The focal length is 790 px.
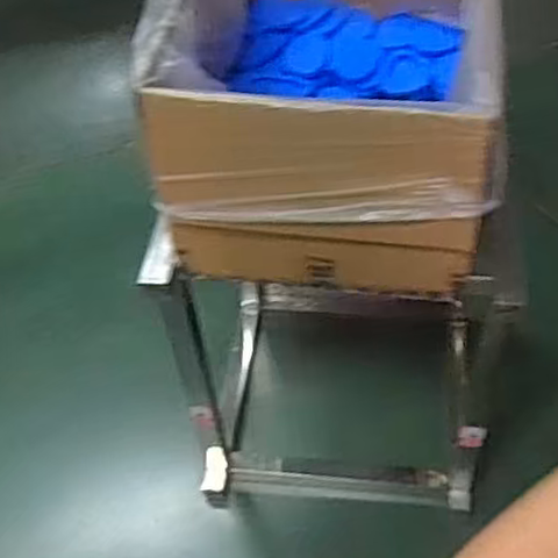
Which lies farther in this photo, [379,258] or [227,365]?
[227,365]

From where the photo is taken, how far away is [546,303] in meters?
1.81

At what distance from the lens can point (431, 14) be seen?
1.13 metres

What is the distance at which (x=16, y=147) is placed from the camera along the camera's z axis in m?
2.14

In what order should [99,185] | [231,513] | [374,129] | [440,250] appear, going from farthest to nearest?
[99,185]
[231,513]
[440,250]
[374,129]

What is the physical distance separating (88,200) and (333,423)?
2.798 feet

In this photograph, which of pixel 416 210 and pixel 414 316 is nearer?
pixel 416 210

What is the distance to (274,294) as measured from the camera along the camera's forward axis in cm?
179.1

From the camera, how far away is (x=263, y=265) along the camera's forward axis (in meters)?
0.98

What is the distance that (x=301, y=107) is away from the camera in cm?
78.1

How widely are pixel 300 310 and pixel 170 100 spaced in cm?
101.4

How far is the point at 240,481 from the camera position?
5.006 ft

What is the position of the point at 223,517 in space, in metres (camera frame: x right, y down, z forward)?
(-0.099, 0.439, 1.510)

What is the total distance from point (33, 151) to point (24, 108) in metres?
0.18

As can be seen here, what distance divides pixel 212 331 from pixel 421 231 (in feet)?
2.87

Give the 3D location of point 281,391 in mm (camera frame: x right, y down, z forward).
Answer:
(9, 249, 1791)

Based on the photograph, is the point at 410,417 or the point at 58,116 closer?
the point at 410,417

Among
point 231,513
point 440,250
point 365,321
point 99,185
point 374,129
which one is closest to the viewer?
point 374,129

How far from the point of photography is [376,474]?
1562mm

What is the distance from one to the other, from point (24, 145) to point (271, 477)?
117.4cm

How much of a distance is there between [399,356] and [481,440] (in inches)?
14.30

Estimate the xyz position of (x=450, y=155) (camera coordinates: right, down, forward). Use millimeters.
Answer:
(179, -129, 801)

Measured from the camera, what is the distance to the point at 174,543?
4.923 ft
